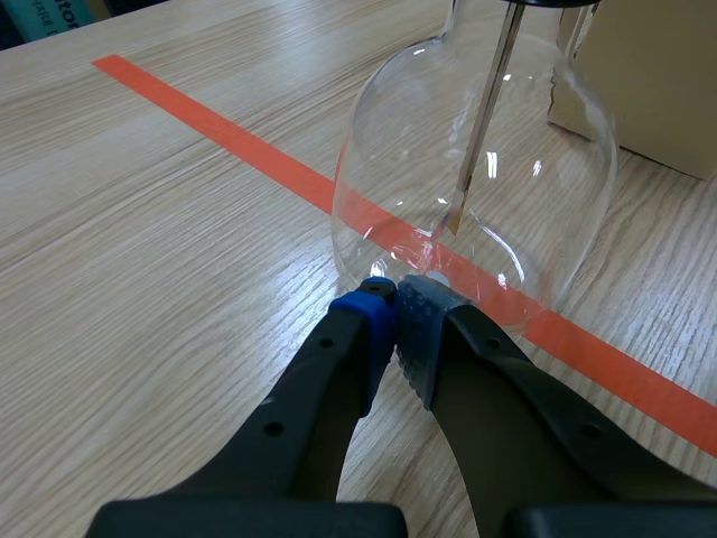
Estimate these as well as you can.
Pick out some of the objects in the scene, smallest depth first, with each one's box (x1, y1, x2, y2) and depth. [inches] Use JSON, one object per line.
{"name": "thin metal rod", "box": [444, 2, 524, 234], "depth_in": 4.3}
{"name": "orange tape strip", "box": [94, 55, 717, 457], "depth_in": 6.2}
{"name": "brown cardboard box", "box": [550, 0, 717, 179], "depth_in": 9.0}

